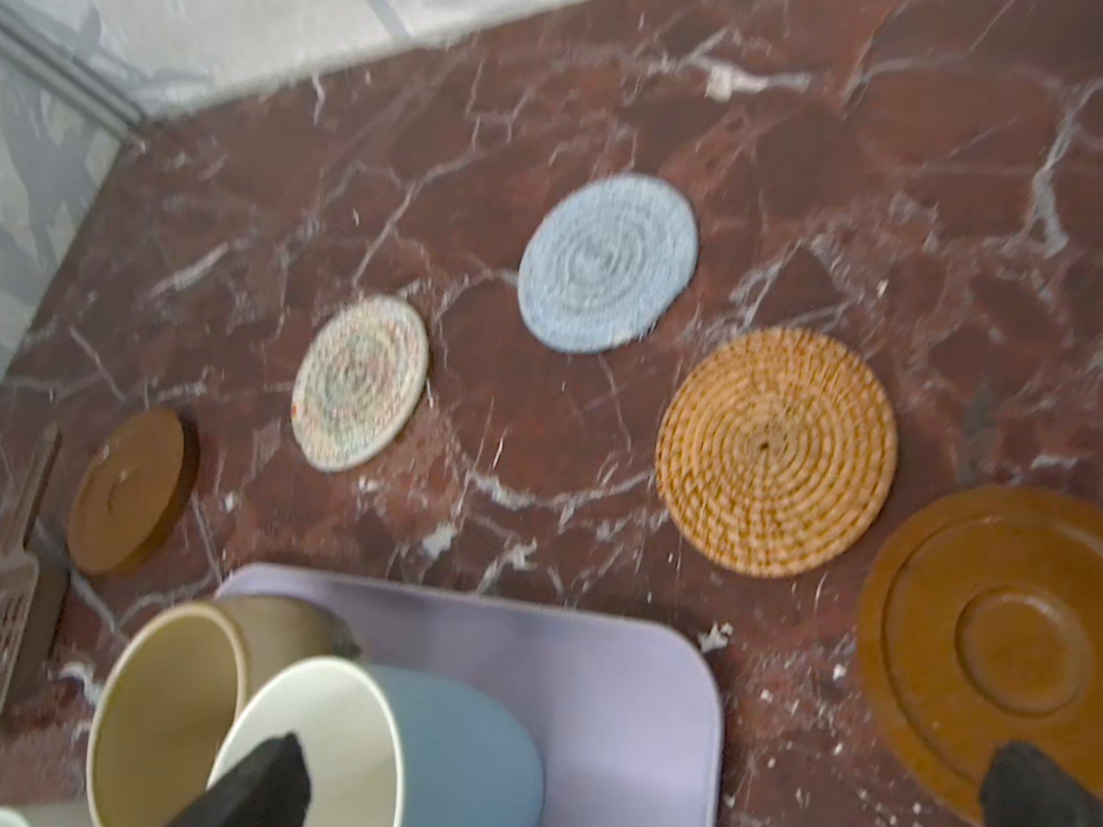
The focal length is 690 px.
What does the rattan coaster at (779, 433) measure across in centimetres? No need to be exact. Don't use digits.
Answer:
eleven centimetres
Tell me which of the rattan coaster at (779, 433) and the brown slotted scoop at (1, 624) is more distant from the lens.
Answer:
the brown slotted scoop
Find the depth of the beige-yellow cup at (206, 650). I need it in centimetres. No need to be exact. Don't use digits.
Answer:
thirty-one centimetres
